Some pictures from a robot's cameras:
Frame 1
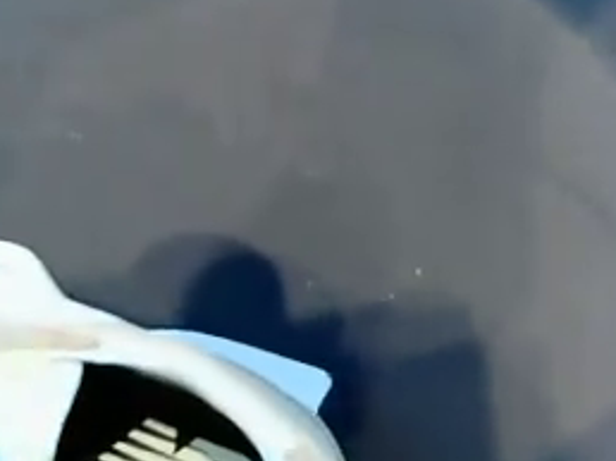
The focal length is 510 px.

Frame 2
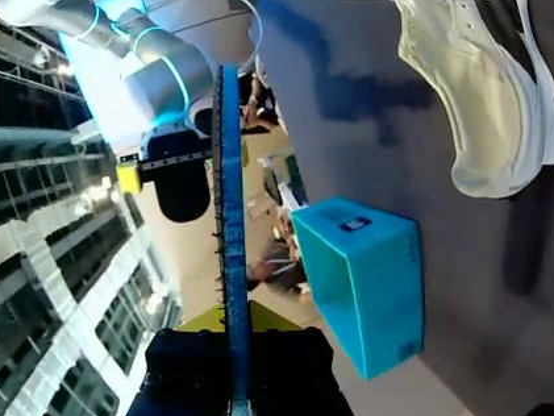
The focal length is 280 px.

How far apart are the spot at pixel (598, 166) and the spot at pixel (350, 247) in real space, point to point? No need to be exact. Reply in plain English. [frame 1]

distance from the spot at pixel (598, 166) to the spot at pixel (350, 247) is roughly 0.16 metres

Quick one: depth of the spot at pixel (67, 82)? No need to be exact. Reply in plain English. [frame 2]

Along the camera's viewing axis, the spot at pixel (67, 82) is 4.61 metres out.

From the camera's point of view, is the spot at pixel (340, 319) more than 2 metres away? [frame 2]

No.

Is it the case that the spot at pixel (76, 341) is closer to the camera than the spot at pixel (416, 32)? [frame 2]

No.

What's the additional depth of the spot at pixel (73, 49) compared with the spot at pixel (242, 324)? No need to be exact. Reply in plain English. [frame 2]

The camera's distance to the spot at pixel (73, 49) is greater than its distance to the spot at pixel (242, 324) by 1.21 metres.

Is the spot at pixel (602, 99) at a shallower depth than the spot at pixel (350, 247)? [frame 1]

No.

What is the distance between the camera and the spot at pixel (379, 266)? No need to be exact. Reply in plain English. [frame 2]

Looking through the camera, the spot at pixel (379, 266) is about 0.41 metres away.

